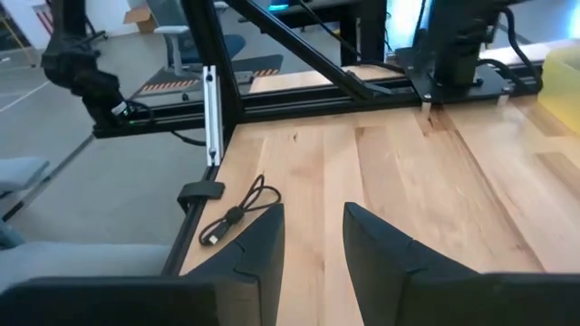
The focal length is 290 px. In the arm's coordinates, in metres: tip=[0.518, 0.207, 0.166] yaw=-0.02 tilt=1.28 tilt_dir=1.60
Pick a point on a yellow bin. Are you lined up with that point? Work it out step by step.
Yellow bin: pixel (558, 98)
Where the gripper would land if it went straight down: below the image
Gap right in the image ≈ 0.320 m
Gap up in the image ≈ 0.275 m
Image right, in the arm's axes = (cos(yaw), sin(yaw)) = (cos(-0.02), sin(-0.02)) = (1.000, -0.020)
Image up, in the arm's axes = (-sin(yaw), cos(yaw)) = (0.020, 1.000)
Move = gap right × image right + gap up × image up = 0.320 × (1.000, -0.020) + 0.275 × (0.020, 1.000) = (0.326, 0.269) m
New position = tip + move = (0.518, 0.207) + (0.326, 0.269) = (0.844, 0.476) m
Length of the move = √(0.326² + 0.269²) = 0.423 m
Lined up (within 0.02 m)? 0.423 ≥ 0.02, so no
